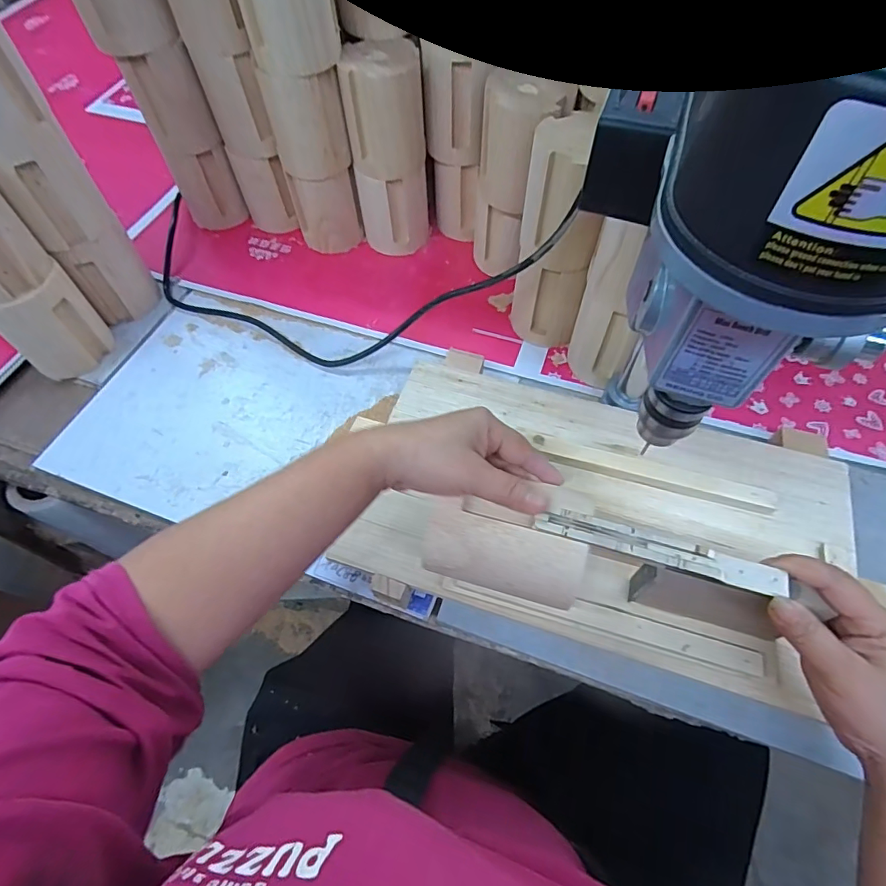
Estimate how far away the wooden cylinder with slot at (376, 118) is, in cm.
50.4
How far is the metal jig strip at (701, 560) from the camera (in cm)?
30.1
